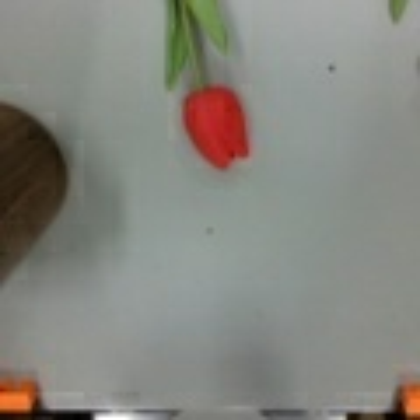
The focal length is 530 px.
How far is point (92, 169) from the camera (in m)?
0.324
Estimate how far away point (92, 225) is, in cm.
33.9
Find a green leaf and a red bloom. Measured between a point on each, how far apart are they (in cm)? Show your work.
Green leaf: at (208, 12), depth: about 26.2 cm
Red bloom: at (215, 117), depth: about 28.5 cm
Offset in the image plane: about 4.6 cm
Depth offset = 28.5 - 26.2 = 2.3 cm
Straight-line distance = sqrt(offset in the image plane^2 + depth offset^2) = sqrt(4.6^2 + 2.3^2) = 5.1 cm
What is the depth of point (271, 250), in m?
0.343
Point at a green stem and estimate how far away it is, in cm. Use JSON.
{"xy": [194, 54], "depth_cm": 28.4}
